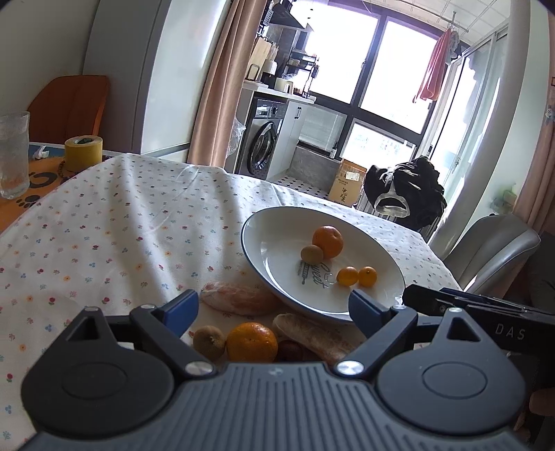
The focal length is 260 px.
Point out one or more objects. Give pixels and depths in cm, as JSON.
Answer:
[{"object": "yellow tape roll", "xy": [84, 153], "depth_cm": 35.3}, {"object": "dark red fruit", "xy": [289, 350], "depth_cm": 18.9}, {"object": "kiwi", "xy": [312, 254], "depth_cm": 31.3}, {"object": "white plate", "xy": [277, 228], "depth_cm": 33.9}, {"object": "grey chair", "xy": [492, 250], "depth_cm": 83.5}]

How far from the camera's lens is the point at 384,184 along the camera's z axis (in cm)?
116.5

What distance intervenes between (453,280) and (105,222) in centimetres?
58.8

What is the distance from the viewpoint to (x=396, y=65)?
2.05m

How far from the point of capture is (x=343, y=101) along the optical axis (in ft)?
8.13

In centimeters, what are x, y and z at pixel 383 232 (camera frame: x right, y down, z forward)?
(22.2, 0.3, 49.0)

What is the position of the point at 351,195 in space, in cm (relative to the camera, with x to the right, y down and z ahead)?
(75.9, -35.5, 242.9)

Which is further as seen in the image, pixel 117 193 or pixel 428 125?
pixel 428 125

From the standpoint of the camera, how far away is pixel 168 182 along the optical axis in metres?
0.41

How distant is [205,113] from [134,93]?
394 mm

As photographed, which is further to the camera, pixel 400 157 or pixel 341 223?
pixel 400 157

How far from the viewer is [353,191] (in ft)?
7.90

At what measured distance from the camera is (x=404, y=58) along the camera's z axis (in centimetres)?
197.2

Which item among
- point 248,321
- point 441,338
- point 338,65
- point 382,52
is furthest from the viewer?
point 338,65

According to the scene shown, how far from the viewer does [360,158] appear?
2693mm

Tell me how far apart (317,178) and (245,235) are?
265.2cm

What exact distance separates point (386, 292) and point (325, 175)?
260.2 centimetres

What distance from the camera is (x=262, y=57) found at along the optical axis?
1.45 metres
